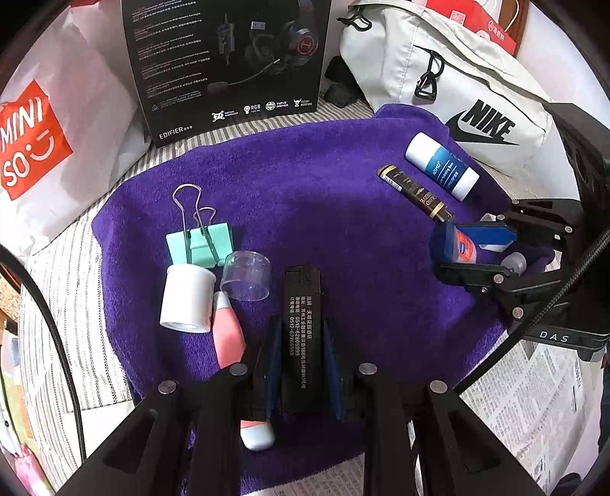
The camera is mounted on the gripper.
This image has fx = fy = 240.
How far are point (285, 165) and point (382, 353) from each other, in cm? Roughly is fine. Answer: Approximately 16cm.
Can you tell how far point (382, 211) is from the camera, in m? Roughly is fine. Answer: Point (382, 211) sits about 0.17m away.
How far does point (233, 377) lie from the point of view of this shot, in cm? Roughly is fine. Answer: 7cm.
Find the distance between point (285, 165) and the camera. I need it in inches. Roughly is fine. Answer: Roughly 7in.
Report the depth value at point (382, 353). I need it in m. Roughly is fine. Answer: Estimated at 0.12m.
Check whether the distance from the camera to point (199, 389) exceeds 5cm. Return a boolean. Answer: true
